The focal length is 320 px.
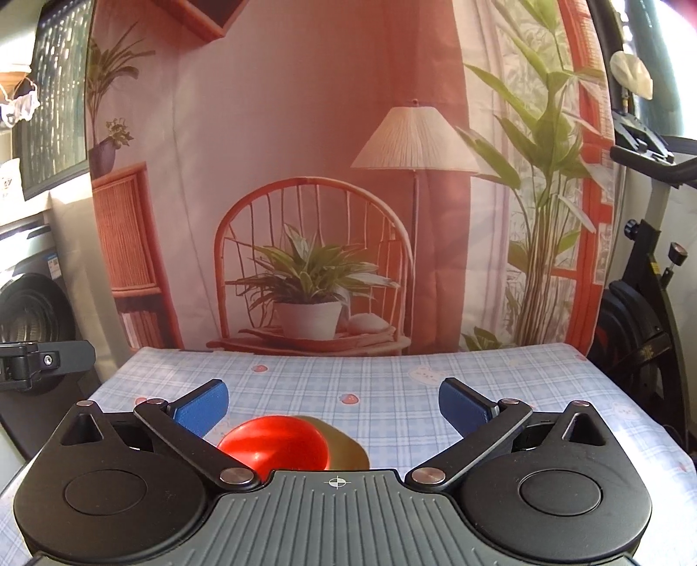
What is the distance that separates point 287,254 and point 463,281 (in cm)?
36.4

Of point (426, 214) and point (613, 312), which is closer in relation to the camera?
point (426, 214)

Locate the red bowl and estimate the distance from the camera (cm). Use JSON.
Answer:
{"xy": [274, 444], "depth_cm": 33.9}

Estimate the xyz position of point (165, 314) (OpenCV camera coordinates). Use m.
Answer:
(-0.403, 0.026, 0.712)

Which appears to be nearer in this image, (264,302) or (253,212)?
(253,212)

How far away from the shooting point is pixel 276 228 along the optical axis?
618mm

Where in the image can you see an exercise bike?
(644,313)

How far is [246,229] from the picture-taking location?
62.3cm

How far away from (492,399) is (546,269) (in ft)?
1.158

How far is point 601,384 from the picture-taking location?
0.411 m

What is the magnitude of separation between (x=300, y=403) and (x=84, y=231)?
1.231 meters

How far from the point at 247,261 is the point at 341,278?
7.73 inches

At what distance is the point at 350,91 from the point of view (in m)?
0.501

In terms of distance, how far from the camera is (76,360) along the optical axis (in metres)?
0.146

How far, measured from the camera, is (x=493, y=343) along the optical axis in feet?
2.258

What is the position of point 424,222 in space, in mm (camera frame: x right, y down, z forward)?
(174, -155, 594)

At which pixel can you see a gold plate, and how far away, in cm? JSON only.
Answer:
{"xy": [346, 450], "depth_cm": 31.5}

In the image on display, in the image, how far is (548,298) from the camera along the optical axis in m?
0.622

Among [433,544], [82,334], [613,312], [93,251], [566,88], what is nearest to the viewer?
[433,544]

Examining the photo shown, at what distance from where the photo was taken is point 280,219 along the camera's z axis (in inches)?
24.03
